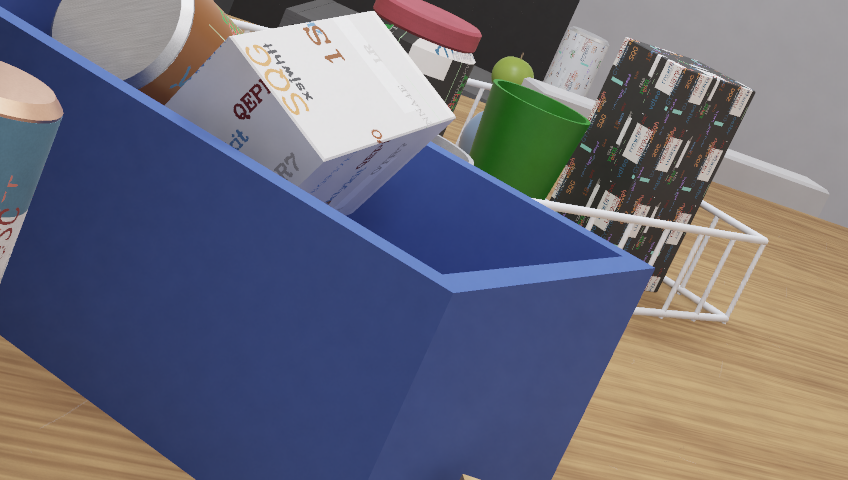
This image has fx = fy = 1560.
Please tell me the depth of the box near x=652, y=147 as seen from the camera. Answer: 1133 mm
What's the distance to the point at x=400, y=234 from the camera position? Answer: 780 mm
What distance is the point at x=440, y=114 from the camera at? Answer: 712 mm
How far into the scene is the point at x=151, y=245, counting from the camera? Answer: 619 mm
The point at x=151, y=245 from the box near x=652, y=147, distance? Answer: 586 mm
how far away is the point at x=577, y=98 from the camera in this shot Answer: 1935 mm
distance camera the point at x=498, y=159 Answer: 1103 mm
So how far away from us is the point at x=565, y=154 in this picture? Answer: 1110 mm
